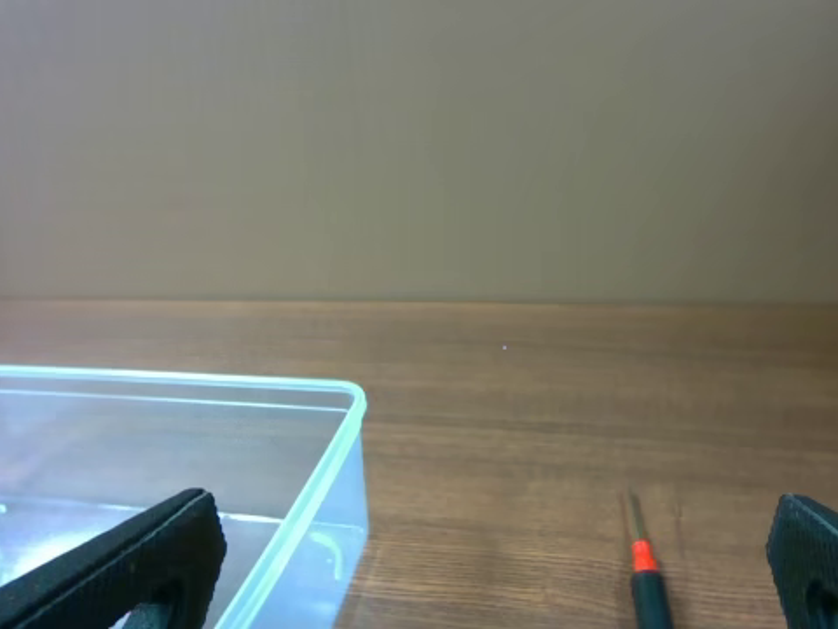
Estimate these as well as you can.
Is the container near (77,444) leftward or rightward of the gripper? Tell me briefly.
My answer: left.
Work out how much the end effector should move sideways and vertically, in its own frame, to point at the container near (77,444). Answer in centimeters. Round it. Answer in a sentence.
It's 27 cm left and 16 cm down.
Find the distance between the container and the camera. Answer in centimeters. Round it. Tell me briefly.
Approximately 36 cm.
